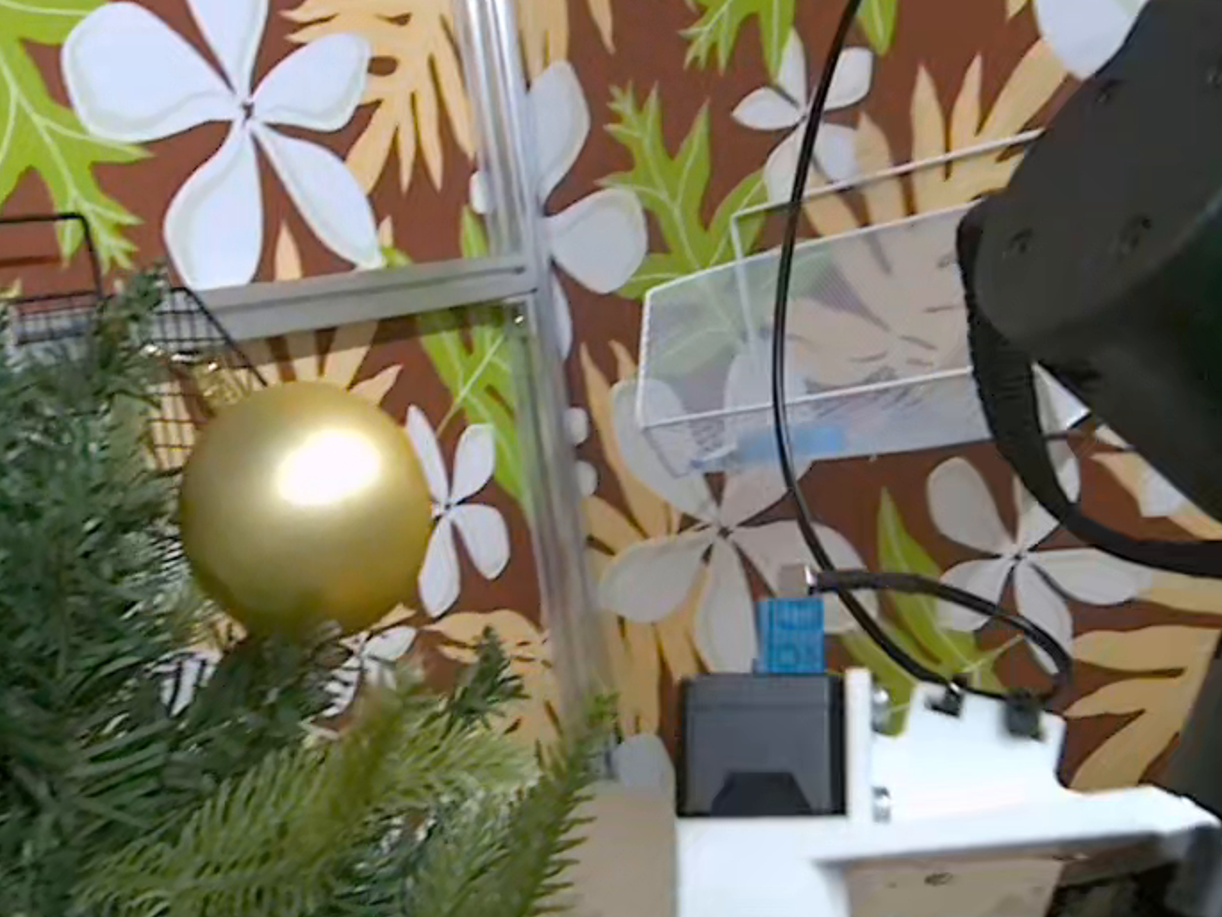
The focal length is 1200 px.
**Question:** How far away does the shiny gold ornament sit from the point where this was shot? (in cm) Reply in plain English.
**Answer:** Seen from the camera, the shiny gold ornament lies at a depth of 26.3 centimetres.

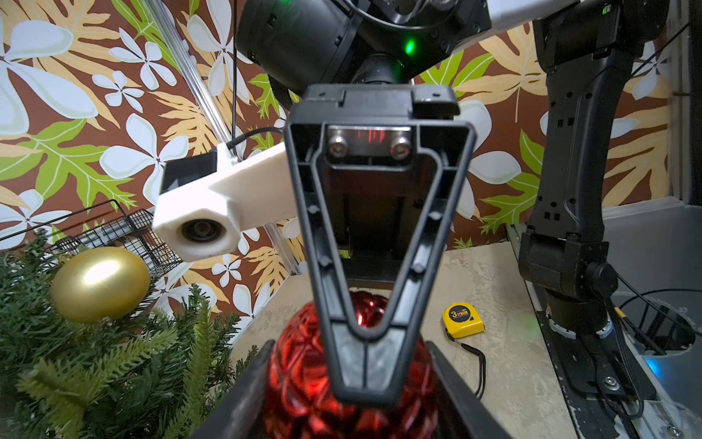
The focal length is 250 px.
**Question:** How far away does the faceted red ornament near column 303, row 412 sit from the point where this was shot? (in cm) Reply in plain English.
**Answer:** Seen from the camera, the faceted red ornament near column 303, row 412 lies at a depth of 5.9 centimetres.

